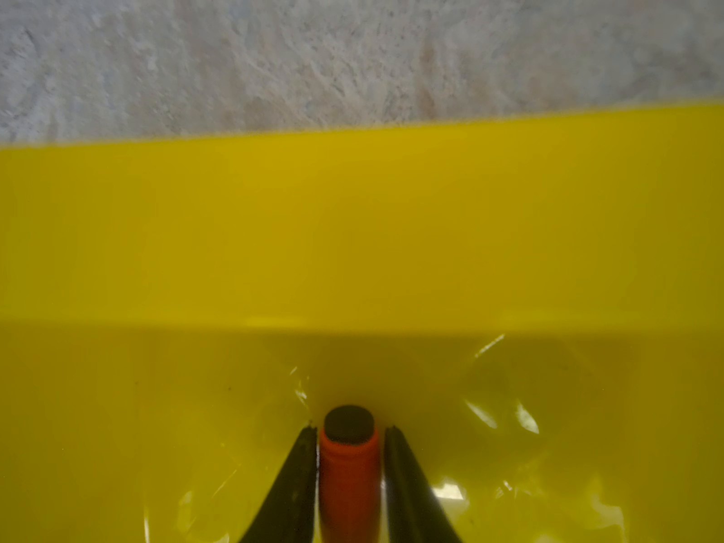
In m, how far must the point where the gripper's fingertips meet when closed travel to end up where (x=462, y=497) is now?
0.043

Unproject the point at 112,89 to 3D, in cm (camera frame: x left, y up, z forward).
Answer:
(8.5, 5.8, 10.1)

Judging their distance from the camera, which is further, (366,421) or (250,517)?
(250,517)

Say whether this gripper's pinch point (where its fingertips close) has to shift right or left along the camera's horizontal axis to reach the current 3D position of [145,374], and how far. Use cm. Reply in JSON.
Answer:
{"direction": "left", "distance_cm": 7.2}

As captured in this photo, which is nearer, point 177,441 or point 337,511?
point 337,511

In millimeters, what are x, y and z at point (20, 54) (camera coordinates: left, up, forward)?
(120, 72, 103)

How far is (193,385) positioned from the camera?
10.7 cm

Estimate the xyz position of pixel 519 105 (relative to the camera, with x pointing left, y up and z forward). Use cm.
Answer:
(-4.5, 4.5, 9.0)

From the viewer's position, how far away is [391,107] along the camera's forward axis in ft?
0.303

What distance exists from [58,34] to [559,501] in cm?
22.1

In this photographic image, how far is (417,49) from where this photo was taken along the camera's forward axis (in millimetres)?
91

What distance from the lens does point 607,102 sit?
0.289 feet

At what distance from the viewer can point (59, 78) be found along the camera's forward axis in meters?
0.103

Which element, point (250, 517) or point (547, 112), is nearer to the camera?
point (547, 112)

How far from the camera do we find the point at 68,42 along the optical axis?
0.333ft

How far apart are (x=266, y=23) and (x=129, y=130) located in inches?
2.25

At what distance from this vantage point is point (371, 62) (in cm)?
9.2

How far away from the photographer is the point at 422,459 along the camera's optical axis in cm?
10.3

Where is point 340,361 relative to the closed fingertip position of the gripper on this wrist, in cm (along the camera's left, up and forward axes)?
(0.4, 2.2, 0.7)

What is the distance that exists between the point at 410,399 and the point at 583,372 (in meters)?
0.052

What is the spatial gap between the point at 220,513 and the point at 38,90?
156 millimetres

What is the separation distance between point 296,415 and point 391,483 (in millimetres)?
42

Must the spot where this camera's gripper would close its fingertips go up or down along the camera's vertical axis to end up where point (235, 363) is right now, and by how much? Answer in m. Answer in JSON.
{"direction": "up", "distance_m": 0.020}

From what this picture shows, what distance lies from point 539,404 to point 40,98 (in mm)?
194

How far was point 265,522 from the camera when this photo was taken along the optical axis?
60 millimetres
